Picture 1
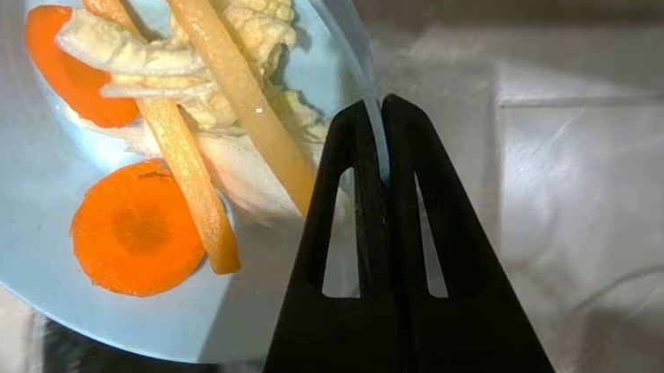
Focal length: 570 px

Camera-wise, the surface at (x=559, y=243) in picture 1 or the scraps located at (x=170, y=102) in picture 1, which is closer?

scraps located at (x=170, y=102) in picture 1

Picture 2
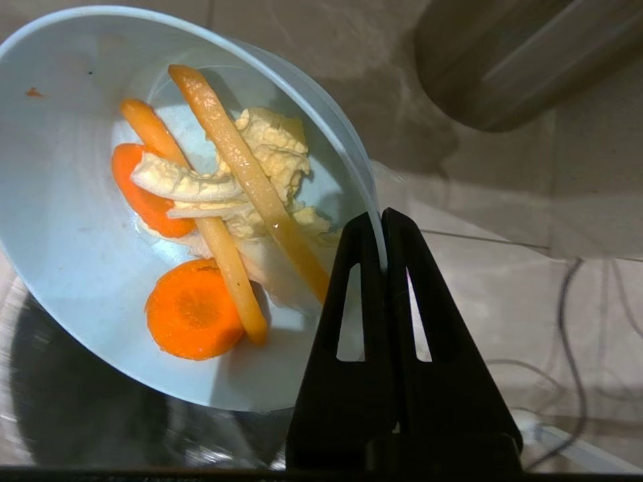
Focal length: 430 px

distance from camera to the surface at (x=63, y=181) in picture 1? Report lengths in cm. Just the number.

15.5

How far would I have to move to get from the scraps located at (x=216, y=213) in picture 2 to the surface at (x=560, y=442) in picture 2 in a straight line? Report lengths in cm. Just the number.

59.1

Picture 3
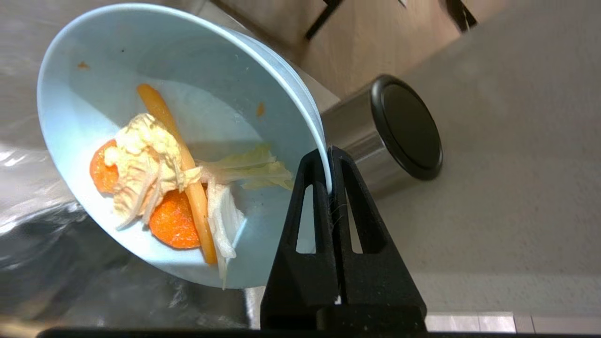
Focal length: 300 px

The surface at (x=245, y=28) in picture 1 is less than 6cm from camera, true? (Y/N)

N.

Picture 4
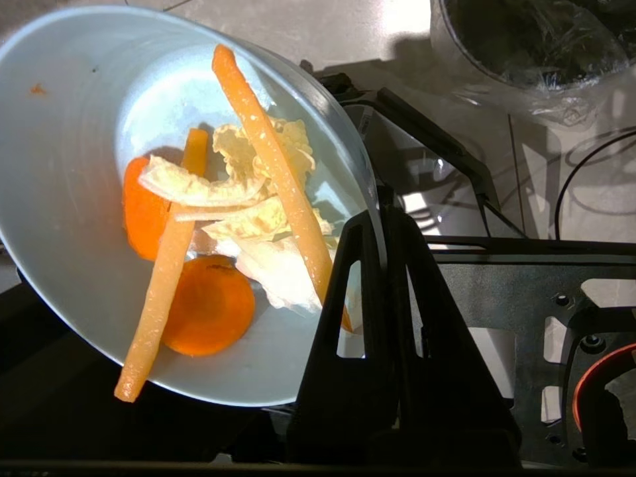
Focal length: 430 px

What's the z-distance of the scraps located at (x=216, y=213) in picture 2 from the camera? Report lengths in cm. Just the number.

13.8

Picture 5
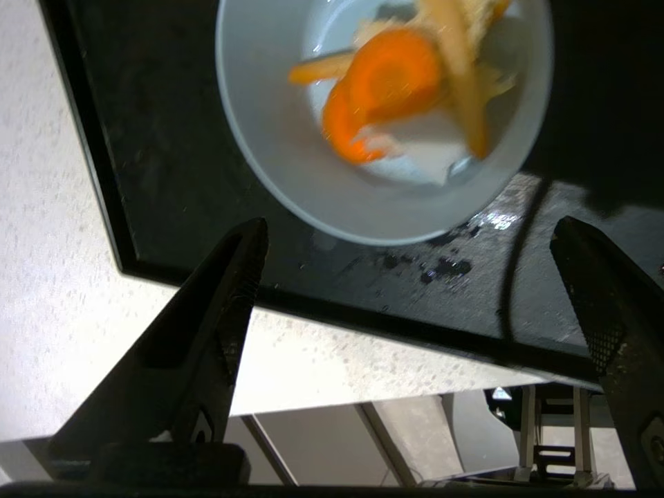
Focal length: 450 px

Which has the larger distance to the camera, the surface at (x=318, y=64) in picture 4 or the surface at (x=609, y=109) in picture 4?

surface at (x=318, y=64) in picture 4

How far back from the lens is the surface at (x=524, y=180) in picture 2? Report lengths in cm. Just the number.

65.8

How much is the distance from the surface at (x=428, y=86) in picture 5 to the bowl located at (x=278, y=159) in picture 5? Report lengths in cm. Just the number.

6.9

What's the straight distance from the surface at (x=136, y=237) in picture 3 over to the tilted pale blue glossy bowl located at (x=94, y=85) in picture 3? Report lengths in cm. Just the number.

7.5

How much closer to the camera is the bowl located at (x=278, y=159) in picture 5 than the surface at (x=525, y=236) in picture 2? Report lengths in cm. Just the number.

45.0

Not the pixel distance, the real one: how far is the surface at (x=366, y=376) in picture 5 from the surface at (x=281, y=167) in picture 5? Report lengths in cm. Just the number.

16.6

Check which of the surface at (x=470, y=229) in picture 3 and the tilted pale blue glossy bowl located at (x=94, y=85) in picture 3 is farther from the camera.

surface at (x=470, y=229) in picture 3

